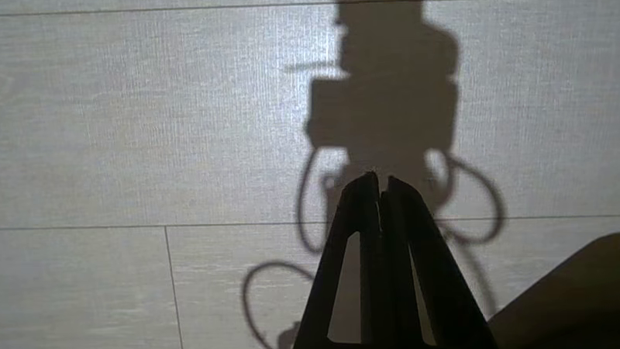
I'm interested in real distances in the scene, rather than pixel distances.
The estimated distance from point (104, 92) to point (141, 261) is 16.7 centimetres.
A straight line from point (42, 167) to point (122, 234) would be 9.8 centimetres long.
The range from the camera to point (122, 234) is 50.8 centimetres.
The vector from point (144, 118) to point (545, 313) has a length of 44.1 centimetres.
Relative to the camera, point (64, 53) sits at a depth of 47.1 centimetres.
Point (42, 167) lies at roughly 49.8 centimetres from the camera.
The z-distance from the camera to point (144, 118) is 48.0 centimetres.
